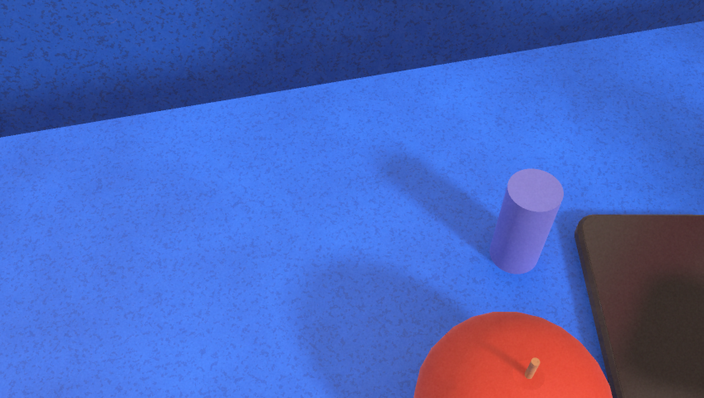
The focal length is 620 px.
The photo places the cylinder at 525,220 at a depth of 9.8 inches.
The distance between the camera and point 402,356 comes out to 10.2 inches.
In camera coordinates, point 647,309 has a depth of 10.2 inches.
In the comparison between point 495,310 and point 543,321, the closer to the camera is point 543,321.
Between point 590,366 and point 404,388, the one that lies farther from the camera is point 404,388.
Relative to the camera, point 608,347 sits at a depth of 9.9 inches.
